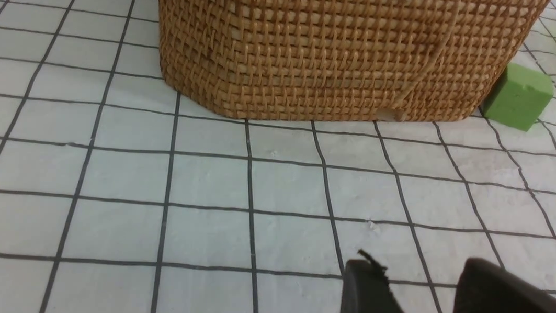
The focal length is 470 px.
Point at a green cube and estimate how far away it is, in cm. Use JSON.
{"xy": [517, 94], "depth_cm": 36.3}
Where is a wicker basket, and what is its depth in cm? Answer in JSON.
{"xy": [337, 47], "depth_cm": 30.6}
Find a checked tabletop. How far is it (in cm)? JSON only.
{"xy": [117, 226], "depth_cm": 25.3}
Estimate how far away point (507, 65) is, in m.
0.376
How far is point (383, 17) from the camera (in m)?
0.295
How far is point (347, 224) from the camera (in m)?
0.281
